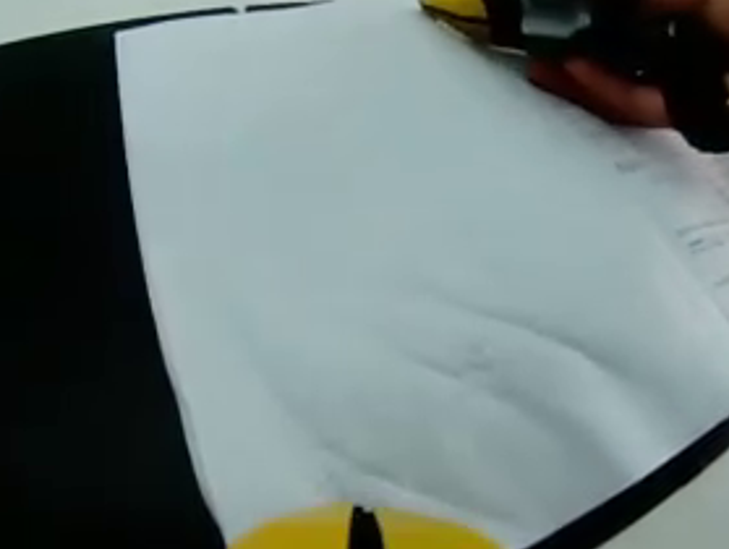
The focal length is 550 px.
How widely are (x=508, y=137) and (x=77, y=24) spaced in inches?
9.89

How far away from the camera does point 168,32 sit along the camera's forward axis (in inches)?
10.46

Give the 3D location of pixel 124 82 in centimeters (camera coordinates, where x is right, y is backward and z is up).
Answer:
(-11.3, -23.0, 9.0)

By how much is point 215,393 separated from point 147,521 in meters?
0.04

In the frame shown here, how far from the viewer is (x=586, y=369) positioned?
15.7 centimetres

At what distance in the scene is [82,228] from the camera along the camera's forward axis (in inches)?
6.64

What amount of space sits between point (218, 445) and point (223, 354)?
2.7 cm

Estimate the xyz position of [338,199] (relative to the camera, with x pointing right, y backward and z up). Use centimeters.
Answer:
(-0.9, -19.3, 2.6)

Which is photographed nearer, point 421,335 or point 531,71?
point 421,335

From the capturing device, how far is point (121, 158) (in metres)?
0.20

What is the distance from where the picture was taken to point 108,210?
17.6 cm

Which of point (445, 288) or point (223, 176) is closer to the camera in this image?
point (445, 288)

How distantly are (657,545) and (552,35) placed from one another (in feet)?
0.75

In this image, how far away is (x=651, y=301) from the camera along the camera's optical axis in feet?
0.59

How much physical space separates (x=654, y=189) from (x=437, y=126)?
10.4cm

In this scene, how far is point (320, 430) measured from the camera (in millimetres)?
136

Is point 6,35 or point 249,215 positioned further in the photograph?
point 6,35

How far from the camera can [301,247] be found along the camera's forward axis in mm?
176

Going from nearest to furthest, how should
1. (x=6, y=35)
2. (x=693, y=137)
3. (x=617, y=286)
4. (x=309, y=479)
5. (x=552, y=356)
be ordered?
1. (x=309, y=479)
2. (x=552, y=356)
3. (x=617, y=286)
4. (x=693, y=137)
5. (x=6, y=35)

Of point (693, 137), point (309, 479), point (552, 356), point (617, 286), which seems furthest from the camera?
point (693, 137)

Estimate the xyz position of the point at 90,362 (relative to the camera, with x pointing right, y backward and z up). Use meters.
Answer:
(-0.076, -0.138, -0.025)

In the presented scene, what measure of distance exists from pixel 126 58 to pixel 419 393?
218 millimetres

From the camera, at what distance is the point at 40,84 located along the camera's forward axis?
22.3cm
